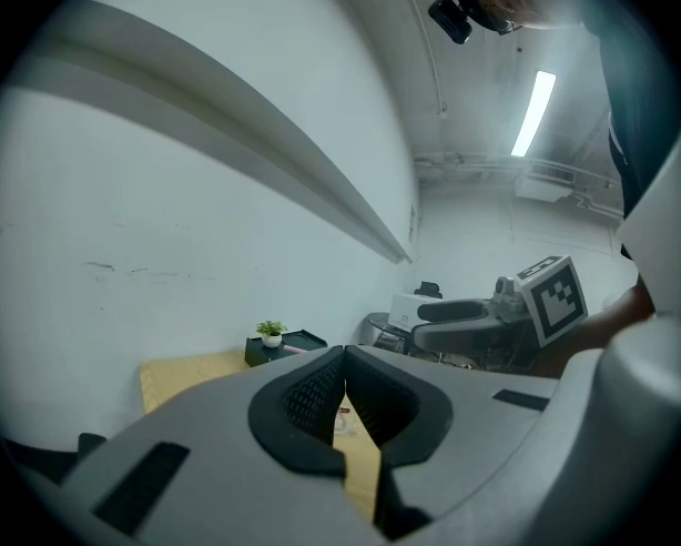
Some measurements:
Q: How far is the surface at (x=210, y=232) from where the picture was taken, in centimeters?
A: about 40.1 centimeters
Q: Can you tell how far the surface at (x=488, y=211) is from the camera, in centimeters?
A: about 224.8 centimeters
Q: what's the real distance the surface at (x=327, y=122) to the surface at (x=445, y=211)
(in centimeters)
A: about 296.8 centimeters
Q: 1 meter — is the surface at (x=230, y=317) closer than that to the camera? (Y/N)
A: Y
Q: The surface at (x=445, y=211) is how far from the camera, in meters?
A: about 2.652 meters
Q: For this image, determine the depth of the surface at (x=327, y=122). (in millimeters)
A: about 499 millimeters
